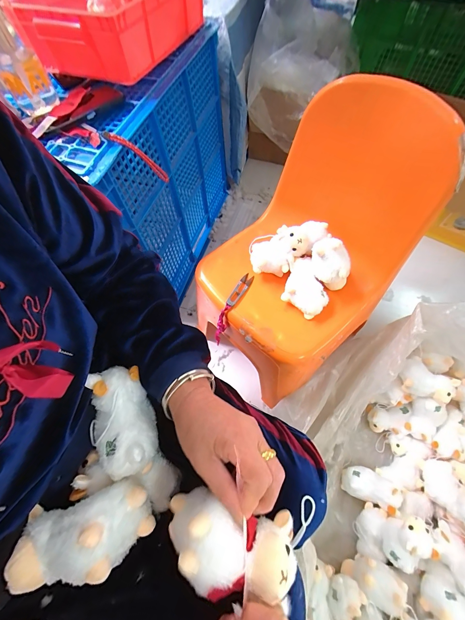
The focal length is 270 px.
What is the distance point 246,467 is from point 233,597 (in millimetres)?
104

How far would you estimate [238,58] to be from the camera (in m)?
0.828

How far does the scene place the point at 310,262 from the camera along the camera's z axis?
54.6cm

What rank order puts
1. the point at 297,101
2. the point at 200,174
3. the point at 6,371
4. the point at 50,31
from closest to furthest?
the point at 6,371 < the point at 50,31 < the point at 200,174 < the point at 297,101

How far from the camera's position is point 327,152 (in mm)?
577

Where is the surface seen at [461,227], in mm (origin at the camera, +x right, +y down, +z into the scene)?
(794, -285, 925)

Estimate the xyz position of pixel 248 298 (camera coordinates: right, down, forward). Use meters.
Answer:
(0.033, -0.023, 0.553)

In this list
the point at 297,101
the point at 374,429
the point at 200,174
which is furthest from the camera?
the point at 297,101

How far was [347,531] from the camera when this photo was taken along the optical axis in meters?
0.625

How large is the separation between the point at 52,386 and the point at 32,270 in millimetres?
97

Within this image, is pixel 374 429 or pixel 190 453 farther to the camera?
pixel 374 429

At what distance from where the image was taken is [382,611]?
1.656ft

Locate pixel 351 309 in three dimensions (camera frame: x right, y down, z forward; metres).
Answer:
(0.237, -0.002, 0.533)

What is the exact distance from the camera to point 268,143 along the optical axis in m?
1.049

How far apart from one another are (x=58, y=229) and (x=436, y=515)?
88.4cm

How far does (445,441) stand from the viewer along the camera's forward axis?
624 millimetres

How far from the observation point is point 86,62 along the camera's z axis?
1.629 feet

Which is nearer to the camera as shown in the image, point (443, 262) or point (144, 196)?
point (144, 196)

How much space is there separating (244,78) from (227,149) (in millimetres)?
210

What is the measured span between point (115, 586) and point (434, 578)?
0.613 m

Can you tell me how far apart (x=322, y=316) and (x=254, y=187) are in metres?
0.973

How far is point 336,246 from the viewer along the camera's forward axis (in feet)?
1.565

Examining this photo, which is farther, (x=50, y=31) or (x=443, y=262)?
(x=443, y=262)
